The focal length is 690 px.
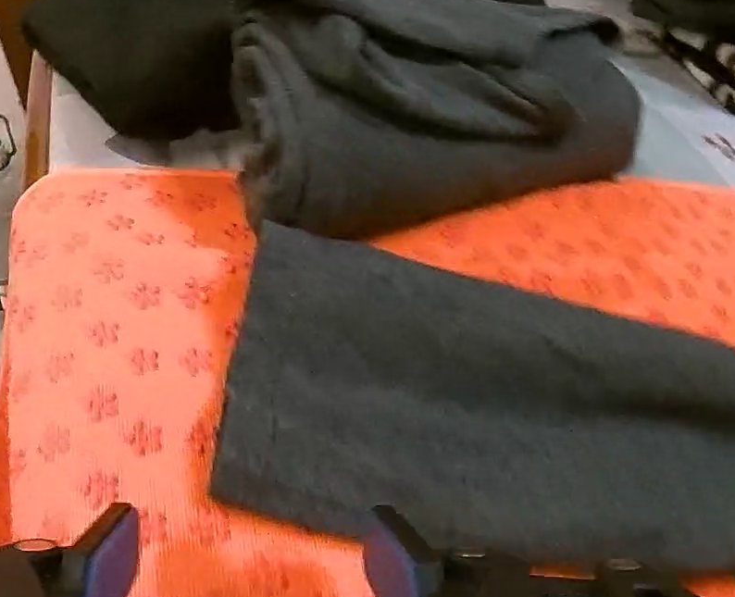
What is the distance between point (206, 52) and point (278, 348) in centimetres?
13.7

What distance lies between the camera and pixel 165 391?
0.677 ft

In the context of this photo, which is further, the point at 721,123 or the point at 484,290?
the point at 721,123

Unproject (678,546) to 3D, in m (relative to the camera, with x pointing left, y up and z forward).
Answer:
(-0.101, -0.074, 0.194)

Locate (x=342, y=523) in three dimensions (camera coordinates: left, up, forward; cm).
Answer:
(0.6, -6.2, 18.4)

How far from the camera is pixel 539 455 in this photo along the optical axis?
0.209 metres

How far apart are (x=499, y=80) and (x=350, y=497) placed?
180mm

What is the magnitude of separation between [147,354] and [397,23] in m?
0.155

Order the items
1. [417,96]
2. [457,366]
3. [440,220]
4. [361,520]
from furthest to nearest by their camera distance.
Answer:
1. [440,220]
2. [417,96]
3. [457,366]
4. [361,520]

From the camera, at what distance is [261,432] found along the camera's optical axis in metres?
0.195

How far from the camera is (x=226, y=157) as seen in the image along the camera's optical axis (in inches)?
11.83

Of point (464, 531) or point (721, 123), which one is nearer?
point (464, 531)

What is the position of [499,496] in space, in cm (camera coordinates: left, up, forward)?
(-4.0, -5.7, 19.7)

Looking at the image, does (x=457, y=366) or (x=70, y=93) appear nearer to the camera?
(x=457, y=366)

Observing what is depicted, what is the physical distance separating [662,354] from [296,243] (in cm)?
13.0

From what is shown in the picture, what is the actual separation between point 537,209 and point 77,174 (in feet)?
0.664

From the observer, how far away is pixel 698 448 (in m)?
0.220

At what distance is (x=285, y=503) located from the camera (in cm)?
18.4

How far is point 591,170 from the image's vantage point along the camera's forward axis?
12.76 inches

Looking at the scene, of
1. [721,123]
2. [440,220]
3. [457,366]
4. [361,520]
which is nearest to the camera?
[361,520]

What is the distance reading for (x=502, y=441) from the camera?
20.9cm

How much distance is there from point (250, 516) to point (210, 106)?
0.600ft

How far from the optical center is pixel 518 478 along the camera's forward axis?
20.1cm
